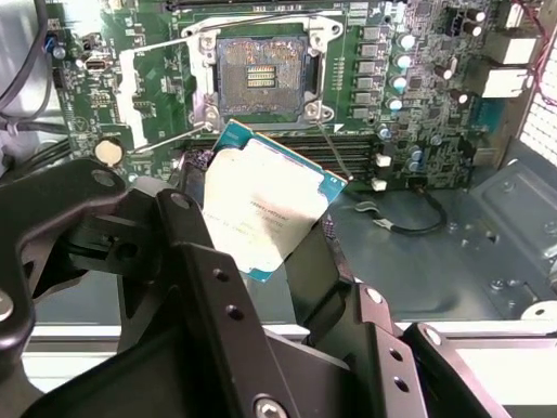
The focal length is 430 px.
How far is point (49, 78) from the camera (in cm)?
29.9
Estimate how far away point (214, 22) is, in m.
0.27
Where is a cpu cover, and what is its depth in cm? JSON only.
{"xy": [153, 81], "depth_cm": 29.4}
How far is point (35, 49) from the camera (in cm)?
25.4
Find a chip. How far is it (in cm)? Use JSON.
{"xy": [268, 207], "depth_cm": 14.6}
